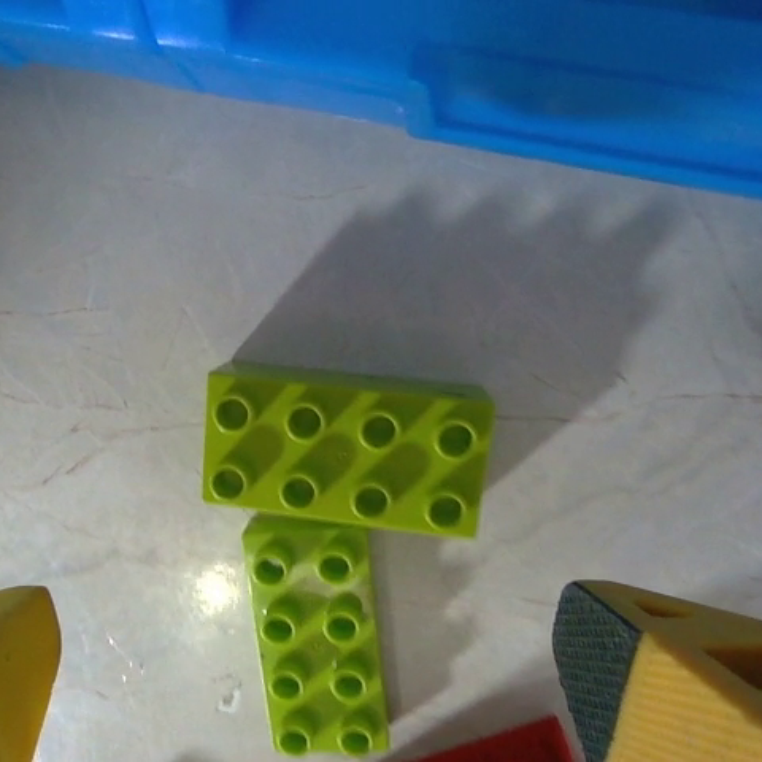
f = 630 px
Of the crosswise brick near (348, 450) and the blue bin near (434, 62), the object with the larger distance to the gripper's fingertips is the blue bin.
Seen from the camera, the offset of the crosswise brick near (348, 450) from the lengthwise brick near (318, 654) is 0.6 cm right, 5.5 cm up and 2.1 cm back.
